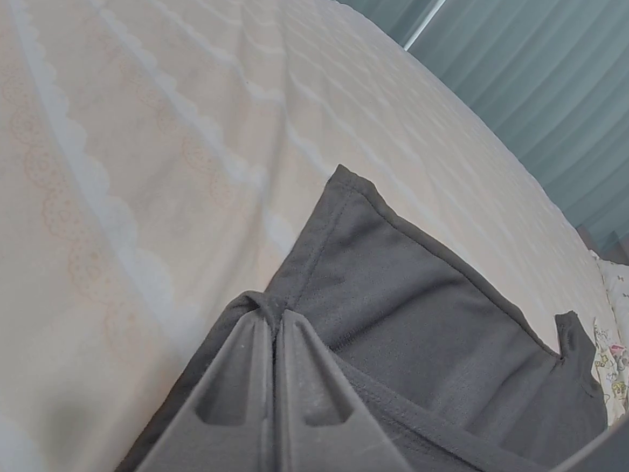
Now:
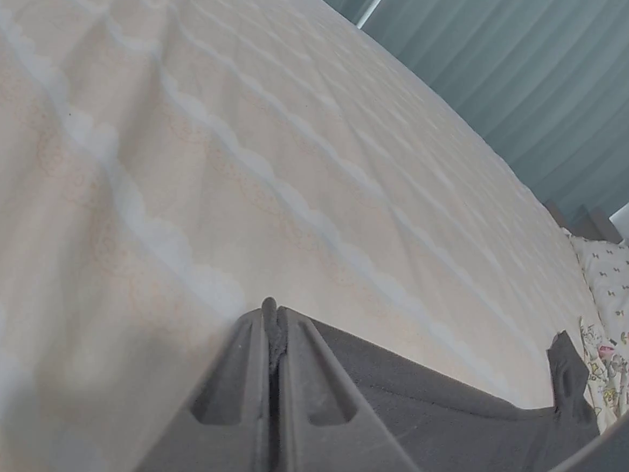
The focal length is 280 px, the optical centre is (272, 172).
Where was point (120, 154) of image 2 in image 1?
[280, 106]
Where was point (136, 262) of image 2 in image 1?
[298, 155]
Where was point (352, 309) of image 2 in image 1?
[402, 211]
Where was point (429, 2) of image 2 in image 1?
[472, 28]
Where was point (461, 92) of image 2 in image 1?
[499, 114]
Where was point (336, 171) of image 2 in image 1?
[390, 143]
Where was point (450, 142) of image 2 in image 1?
[481, 150]
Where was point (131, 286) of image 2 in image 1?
[297, 164]
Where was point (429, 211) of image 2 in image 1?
[455, 184]
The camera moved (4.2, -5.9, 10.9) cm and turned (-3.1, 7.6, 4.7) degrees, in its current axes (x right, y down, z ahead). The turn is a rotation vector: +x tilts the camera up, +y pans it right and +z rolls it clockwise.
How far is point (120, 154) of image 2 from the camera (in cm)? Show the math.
In image 1: (280, 106)
Lens distortion: too large to triangulate
Depth ≈ 12.1 cm
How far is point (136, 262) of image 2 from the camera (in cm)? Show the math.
In image 1: (298, 155)
Lens distortion: too large to triangulate
Depth ≈ 9.9 cm
